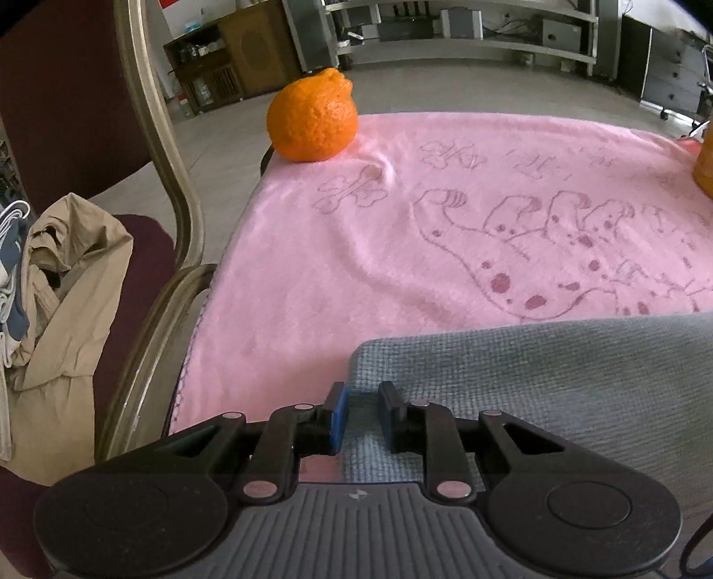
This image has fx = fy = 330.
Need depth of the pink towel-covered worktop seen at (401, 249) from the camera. 9.4 in
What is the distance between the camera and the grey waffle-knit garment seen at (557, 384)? 5.2 in
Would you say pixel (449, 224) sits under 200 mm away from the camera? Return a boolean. false
